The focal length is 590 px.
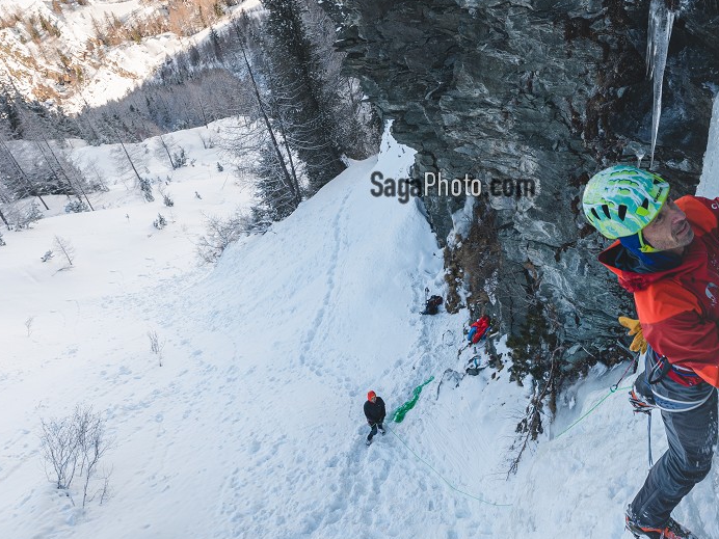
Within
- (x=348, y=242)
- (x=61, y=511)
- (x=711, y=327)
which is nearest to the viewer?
(x=711, y=327)

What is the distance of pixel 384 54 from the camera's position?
466 inches

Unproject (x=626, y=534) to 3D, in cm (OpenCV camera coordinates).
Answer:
(270, 262, 593)

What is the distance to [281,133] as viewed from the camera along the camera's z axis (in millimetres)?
31171

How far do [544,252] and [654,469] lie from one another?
6570mm

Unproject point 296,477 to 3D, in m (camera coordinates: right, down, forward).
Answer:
(-1.23, 4.44, 14.00)

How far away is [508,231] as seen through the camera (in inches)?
490

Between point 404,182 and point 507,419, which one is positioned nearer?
point 507,419

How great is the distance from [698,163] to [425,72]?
19.3 feet

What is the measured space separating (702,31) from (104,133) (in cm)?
8689

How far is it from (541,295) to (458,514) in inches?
176

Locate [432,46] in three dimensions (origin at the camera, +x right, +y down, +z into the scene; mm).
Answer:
(1439, -4364, 10864)

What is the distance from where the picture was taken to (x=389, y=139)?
2418 cm

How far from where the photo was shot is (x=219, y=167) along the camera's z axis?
54.5 metres

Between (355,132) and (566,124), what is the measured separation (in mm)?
25018

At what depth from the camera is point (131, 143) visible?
244 feet

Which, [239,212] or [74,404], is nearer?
[74,404]

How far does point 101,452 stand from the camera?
53.2 ft

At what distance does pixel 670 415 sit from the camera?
13.5 feet

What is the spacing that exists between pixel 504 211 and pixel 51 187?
184ft

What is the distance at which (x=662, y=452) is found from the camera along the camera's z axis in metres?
6.25

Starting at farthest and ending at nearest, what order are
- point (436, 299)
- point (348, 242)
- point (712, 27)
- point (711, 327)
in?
1. point (348, 242)
2. point (436, 299)
3. point (712, 27)
4. point (711, 327)

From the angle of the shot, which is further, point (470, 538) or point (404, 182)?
point (404, 182)
